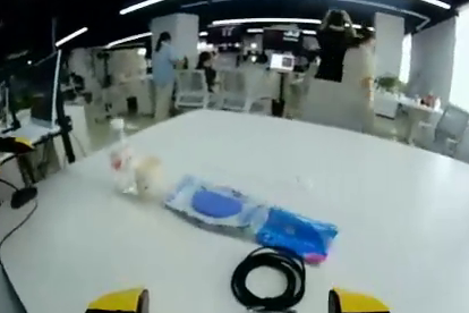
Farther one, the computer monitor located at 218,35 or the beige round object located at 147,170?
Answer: computer monitor
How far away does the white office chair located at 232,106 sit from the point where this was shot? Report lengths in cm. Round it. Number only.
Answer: 343
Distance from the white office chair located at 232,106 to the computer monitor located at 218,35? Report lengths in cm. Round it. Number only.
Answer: 119
